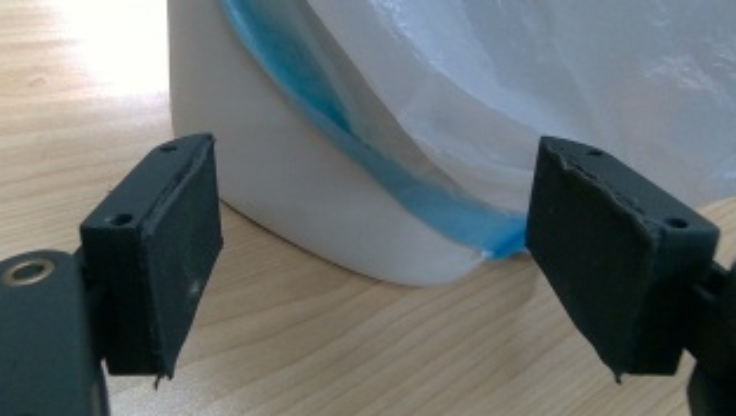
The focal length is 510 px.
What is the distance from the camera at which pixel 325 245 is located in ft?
0.743

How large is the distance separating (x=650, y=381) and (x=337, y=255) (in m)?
0.155

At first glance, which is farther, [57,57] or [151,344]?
[57,57]

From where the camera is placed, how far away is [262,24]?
0.160m

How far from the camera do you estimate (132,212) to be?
0.075 metres

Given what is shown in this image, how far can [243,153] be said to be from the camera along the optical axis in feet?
0.685

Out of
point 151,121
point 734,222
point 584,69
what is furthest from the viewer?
point 734,222

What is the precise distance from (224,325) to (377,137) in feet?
0.328

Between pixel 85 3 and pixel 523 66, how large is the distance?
313 millimetres

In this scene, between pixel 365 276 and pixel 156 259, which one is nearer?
pixel 156 259

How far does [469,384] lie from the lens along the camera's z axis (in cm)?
21.6

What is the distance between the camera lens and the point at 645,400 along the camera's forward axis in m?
0.235

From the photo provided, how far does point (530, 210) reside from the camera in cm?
11.6

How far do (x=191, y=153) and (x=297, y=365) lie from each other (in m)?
0.127

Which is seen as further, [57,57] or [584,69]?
[57,57]

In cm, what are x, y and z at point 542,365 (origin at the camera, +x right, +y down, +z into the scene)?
(7.6, 6.9, 23.3)

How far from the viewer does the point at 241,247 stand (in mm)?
229

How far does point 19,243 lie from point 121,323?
6.38 inches

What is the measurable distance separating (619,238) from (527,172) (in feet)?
0.222

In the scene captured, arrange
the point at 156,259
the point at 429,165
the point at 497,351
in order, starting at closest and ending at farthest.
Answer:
the point at 156,259 → the point at 429,165 → the point at 497,351

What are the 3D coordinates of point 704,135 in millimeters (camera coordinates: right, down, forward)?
(79, -17, 122)

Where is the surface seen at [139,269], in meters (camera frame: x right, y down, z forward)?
(-0.033, 0.009, 0.073)

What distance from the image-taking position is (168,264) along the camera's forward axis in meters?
0.080
